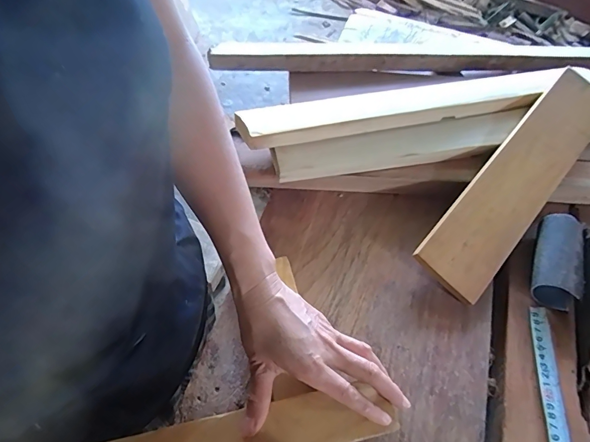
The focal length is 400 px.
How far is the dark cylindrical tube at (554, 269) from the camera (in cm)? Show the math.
Opposite edges: (558, 213), (558, 311)
True size ~ 11.4 cm
Apparent size = 311 - 213 = 98 px
Distance = focal length * true size / apparent size = 400 * 11.4 / 98 = 46.5 cm
